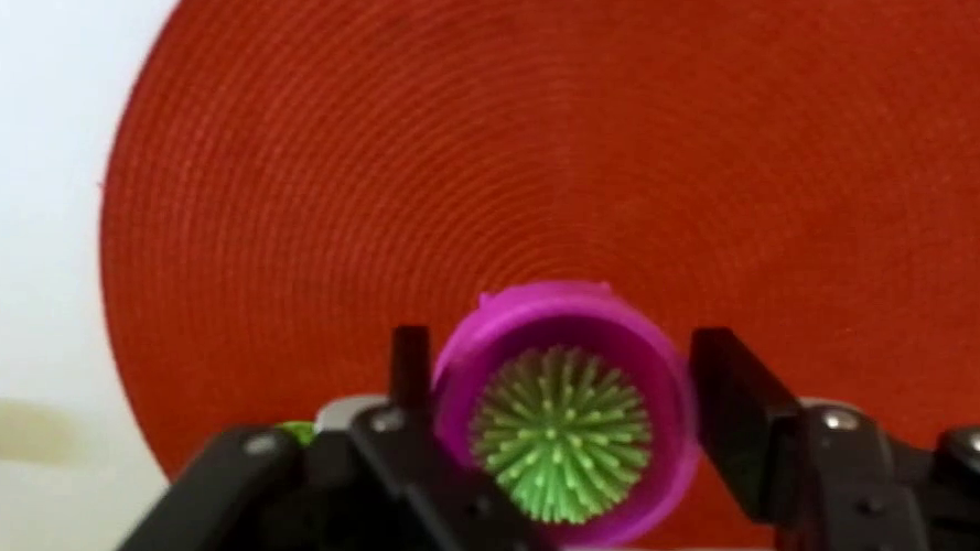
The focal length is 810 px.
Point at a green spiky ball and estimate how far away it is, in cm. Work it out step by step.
Pixel: (560, 427)
Endpoints: (502, 367), (624, 498)
Span in pixels = √((624 - 502)² + (498 - 367)²) = 179 px
Physical span ≈ 3.8 cm
Distance from the camera = focal length · physical span / span in pixels = 810 · 3.8 / 179 = 17.2 cm
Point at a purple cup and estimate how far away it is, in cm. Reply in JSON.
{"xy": [535, 316], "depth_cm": 16.6}
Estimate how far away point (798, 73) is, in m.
0.284
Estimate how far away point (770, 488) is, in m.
0.133
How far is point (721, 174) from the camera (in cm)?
29.8
